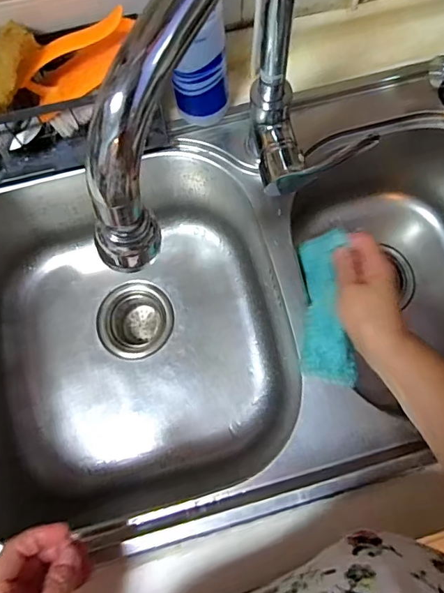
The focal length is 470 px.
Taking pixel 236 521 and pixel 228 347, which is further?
pixel 228 347

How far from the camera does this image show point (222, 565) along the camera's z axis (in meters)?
0.44

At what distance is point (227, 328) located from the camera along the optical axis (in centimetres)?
69.0

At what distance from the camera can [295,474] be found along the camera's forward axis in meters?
0.47

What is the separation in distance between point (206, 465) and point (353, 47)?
1.898 feet

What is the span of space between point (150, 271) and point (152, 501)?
31.0cm

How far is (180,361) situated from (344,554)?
0.39m

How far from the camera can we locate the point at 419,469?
45.3 centimetres

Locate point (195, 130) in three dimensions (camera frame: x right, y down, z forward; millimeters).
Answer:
(-30, -198, 530)

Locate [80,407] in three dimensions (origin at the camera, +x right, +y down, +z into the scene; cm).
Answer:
(-19.4, 14.7, 68.0)

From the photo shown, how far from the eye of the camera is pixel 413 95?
55.0 centimetres

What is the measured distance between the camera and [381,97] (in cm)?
56.5

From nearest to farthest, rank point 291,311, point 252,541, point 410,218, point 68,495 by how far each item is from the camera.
point 252,541, point 291,311, point 68,495, point 410,218

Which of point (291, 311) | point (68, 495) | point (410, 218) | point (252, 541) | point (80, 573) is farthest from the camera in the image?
point (410, 218)

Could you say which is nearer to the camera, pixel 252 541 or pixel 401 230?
pixel 252 541

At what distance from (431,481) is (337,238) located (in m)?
0.24

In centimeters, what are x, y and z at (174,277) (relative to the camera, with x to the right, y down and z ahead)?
(-7.0, -3.5, 71.1)

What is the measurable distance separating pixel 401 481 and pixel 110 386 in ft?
1.32

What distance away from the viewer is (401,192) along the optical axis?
699 mm

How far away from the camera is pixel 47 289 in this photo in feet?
2.30

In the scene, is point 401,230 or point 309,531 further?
point 401,230

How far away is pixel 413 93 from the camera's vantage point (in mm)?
548

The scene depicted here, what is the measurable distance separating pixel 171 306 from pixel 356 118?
37.0 centimetres
